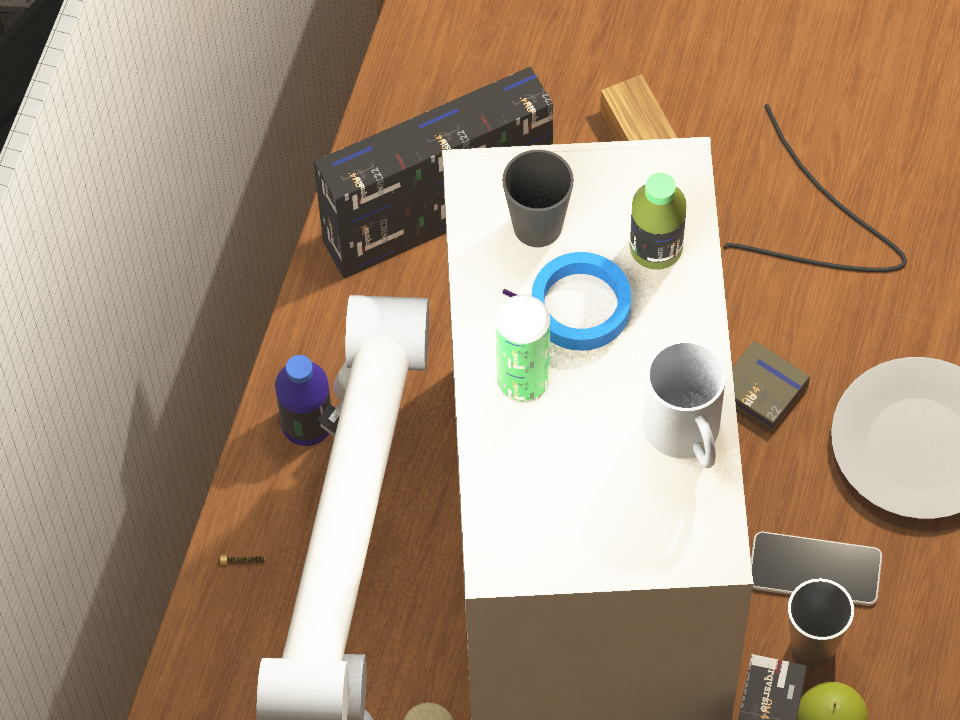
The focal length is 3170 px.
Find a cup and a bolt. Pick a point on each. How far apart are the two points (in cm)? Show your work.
Cup: at (537, 195), depth ≈ 326.9 cm
Bolt: at (240, 559), depth ≈ 365.3 cm
Gap across the image ≈ 52.1 cm
Depth gap = 365.3 - 326.9 = 38.4 cm
Straight-line distance = √(gap across the image² + depth gap²) = √(52.1² + 38.4²) = 64.7 cm
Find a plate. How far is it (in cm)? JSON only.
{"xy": [903, 436], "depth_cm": 371.8}
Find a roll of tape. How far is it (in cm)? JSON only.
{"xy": [599, 271], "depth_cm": 323.4}
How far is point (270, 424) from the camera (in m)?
3.74
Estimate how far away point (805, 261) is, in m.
3.83
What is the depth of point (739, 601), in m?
3.13
